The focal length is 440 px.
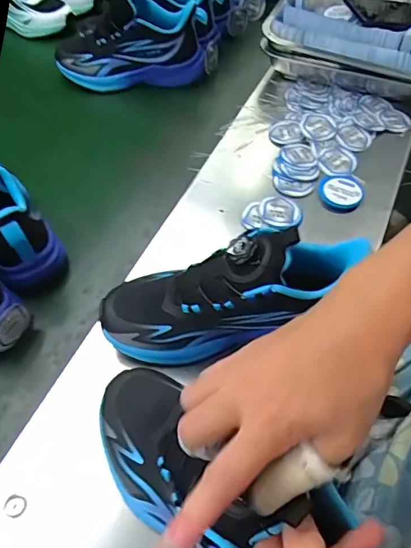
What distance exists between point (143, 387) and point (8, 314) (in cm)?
16.3

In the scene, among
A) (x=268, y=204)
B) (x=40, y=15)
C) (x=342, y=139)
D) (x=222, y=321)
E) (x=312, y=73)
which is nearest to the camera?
(x=222, y=321)

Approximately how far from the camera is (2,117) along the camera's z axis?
0.68m

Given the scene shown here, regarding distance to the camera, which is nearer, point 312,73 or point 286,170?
point 286,170

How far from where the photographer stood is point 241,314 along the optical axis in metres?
0.36

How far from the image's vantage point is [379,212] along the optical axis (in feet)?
1.69

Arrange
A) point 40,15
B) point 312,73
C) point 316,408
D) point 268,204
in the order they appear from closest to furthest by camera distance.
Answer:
1. point 316,408
2. point 268,204
3. point 312,73
4. point 40,15

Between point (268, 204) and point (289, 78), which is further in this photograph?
point (289, 78)

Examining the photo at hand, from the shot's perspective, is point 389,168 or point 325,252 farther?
point 389,168

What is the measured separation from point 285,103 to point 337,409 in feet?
1.73

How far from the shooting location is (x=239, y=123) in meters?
0.62

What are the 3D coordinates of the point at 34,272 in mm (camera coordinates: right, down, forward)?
(-180, -2, 472)

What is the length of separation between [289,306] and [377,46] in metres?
0.47

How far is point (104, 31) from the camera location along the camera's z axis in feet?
2.12

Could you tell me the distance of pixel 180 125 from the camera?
0.70 m

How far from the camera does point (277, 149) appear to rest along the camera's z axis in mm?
585

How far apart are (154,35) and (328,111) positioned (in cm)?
27.3

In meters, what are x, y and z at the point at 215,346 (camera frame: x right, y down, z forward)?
(0.009, 0.064, 0.397)

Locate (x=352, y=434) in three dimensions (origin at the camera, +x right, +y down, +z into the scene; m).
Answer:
(0.073, 0.080, 0.222)

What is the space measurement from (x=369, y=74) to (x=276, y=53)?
0.437 ft

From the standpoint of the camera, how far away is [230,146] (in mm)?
588

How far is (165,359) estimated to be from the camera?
0.41 m

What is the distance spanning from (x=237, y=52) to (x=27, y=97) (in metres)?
0.35
